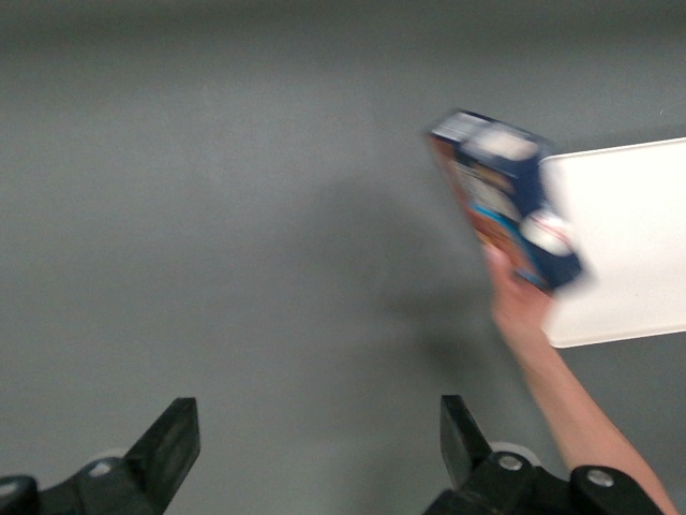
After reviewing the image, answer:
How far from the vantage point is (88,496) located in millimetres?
93

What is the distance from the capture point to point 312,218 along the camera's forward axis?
58.3 cm

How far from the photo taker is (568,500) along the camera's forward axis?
3.73 inches

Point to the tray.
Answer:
(628,247)

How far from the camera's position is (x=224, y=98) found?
1.814 ft

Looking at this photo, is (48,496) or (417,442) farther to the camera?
(417,442)

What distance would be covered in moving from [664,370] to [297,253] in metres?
0.557

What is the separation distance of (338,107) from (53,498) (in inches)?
20.78

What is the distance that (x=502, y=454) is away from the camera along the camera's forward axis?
107 mm

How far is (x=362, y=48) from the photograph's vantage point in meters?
0.546

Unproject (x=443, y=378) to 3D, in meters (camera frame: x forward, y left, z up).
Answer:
(0.627, -0.147, -0.174)

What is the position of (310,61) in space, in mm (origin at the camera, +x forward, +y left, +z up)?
(548, 47, 266)

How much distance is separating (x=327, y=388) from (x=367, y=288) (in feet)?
0.543

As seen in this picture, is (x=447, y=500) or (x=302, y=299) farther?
(x=302, y=299)

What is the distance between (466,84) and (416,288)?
28.5cm

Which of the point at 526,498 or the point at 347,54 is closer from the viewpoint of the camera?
the point at 526,498

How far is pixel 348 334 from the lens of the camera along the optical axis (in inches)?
24.20

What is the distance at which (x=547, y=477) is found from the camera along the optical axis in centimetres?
10.5

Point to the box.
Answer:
(505, 204)
